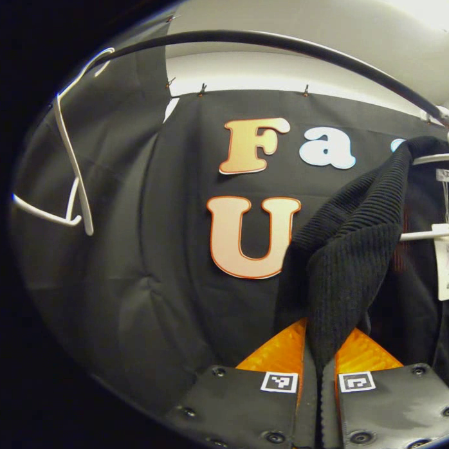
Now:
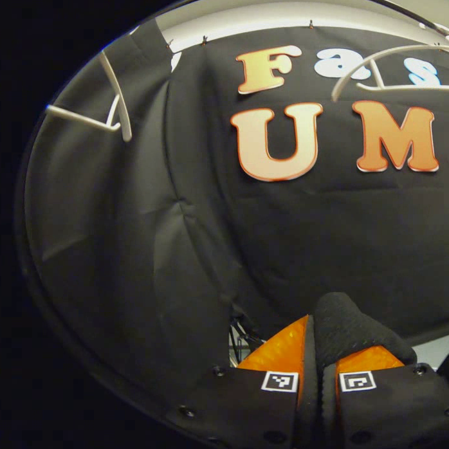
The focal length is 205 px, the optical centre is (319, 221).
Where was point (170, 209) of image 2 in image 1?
[138, 282]
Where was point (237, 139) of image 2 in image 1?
[211, 226]
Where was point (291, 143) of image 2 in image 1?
[264, 242]
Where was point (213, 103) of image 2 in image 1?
[195, 175]
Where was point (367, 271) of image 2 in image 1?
hidden
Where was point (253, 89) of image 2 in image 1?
[234, 170]
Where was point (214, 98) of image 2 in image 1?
[196, 169]
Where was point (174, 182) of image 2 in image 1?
[143, 255]
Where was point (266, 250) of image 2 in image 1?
[230, 339]
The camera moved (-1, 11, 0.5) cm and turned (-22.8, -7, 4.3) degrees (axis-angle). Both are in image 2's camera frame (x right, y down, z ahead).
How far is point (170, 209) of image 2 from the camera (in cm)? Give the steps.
In image 1: (138, 282)
Lens distortion: too large to triangulate
Estimated depth: about 60.1 cm
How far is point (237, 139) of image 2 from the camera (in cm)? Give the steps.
In image 1: (211, 226)
Lens distortion: too large to triangulate
Estimated depth: about 64.5 cm
